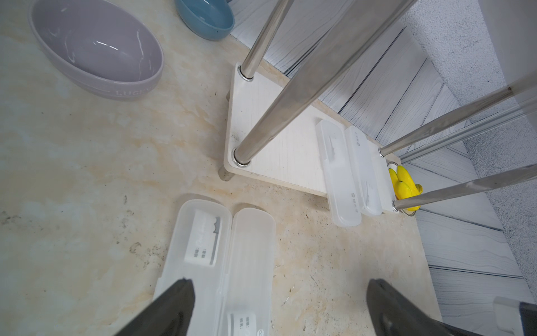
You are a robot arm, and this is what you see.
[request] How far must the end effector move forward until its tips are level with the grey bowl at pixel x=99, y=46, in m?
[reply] Approximately 0.229m
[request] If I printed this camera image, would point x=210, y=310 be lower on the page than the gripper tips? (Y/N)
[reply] Y
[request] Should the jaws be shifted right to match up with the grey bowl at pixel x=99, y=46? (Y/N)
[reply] N
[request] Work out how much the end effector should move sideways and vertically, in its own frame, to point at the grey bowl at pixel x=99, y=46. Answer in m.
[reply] 0.229m left, then 0.121m up
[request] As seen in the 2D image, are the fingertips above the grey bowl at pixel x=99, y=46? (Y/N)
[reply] N
